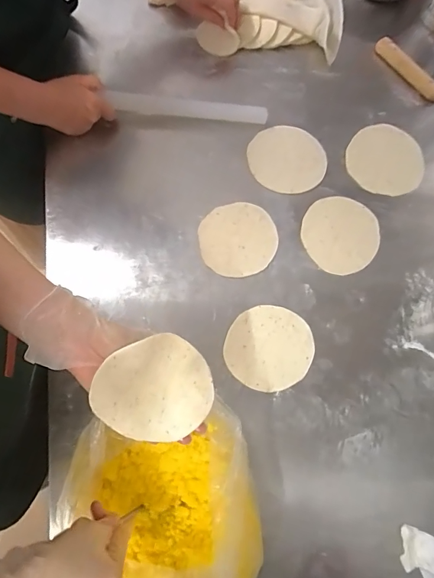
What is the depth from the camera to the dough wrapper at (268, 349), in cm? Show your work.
Opposite edges: (222, 348), (314, 348)
Real span parallel to the image plane ≈ 13.3 cm
Apparent span = 314 - 222 = 92 px
Focal length ≈ 390 px
Depth = focal length × real span / apparent span = 390 × 13.3 / 92 = 56.4 cm
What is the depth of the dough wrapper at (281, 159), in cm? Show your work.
Opposite edges: (246, 158), (327, 159)
Real span parallel to the image plane ≈ 13.4 cm
Apparent span = √((327 - 246)² + (159 - 158)²) = 81 px
Depth = focal length × real span / apparent span = 390 × 13.4 / 81 = 64.5 cm
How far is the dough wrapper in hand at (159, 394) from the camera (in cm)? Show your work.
Opposite edges: (89, 389), (214, 389)
Real span parallel to the image plane ≈ 12.8 cm
Apparent span = 214 - 89 = 125 px
Depth = focal length × real span / apparent span = 390 × 12.8 / 125 = 39.9 cm
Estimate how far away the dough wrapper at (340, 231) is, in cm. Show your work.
Opposite edges: (300, 235), (380, 235)
Real span parallel to the image plane ≈ 12.7 cm
Apparent span = 380 - 300 = 80 px
Depth = focal length × real span / apparent span = 390 × 12.7 / 80 = 61.9 cm
